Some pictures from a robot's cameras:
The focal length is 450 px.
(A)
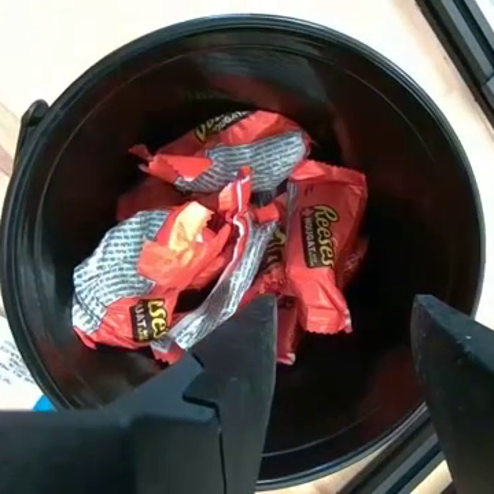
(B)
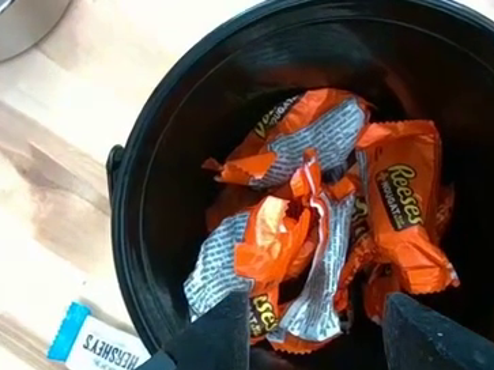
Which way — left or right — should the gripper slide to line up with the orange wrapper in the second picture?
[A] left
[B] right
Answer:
[B] right
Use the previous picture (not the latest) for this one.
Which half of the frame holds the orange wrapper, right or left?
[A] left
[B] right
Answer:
[B] right
